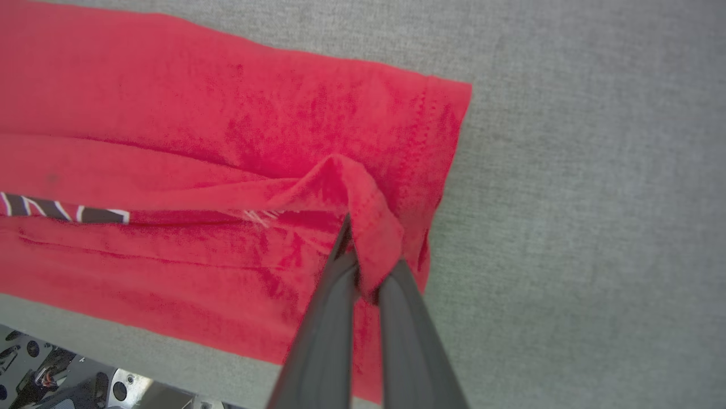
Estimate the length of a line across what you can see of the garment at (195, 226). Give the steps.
Real span ≈ 14.0 cm
Endpoints: (171, 335), (237, 37)
Apparent span = √((237 − 171)² + (335 − 37)²) = 305 px
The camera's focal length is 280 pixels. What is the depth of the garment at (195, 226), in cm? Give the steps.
Depth = focal length × real span / apparent span = 280 × 14.0 / 305 = 12.9 cm
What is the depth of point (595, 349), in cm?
11.9
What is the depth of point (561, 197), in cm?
11.5
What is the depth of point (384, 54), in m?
0.116
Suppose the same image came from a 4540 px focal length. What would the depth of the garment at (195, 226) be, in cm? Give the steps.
Depth = focal length × real span / apparent span = 4540 × 14.0 / 305 = 208.4 cm
